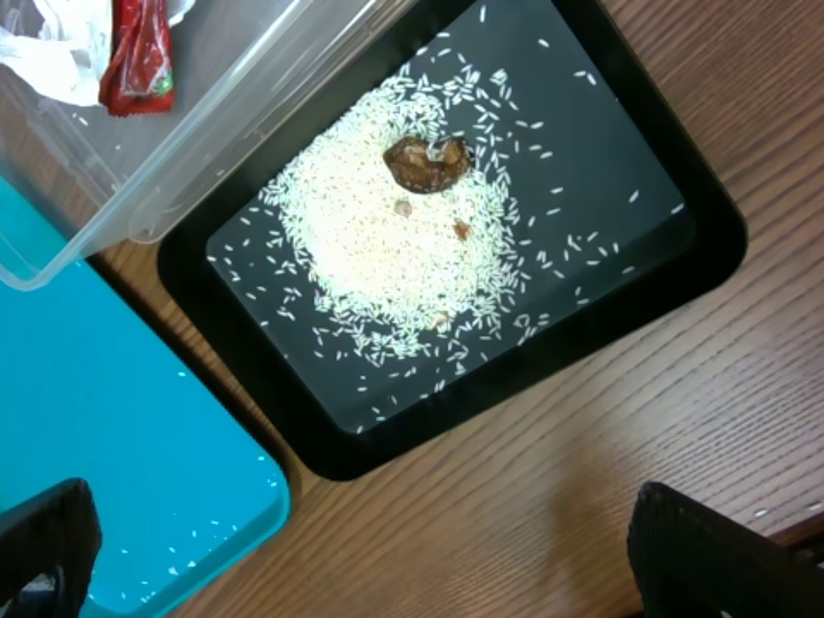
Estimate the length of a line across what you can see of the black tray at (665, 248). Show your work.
Actual span ≈ 28.4 cm
Edges: (231, 368), (653, 86)
Span in pixels = √((653 − 231)² + (368 − 86)²) = 508 px
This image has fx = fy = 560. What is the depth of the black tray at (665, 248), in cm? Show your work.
Distance = focal length × actual span / span in pixels = 560 × 28.4 / 508 = 31.3 cm
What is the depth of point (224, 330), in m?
0.366
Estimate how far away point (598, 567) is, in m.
0.365
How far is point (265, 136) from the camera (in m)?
0.326
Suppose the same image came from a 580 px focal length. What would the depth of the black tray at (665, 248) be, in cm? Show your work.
Distance = focal length × actual span / span in pixels = 580 × 28.4 / 508 = 32.4 cm
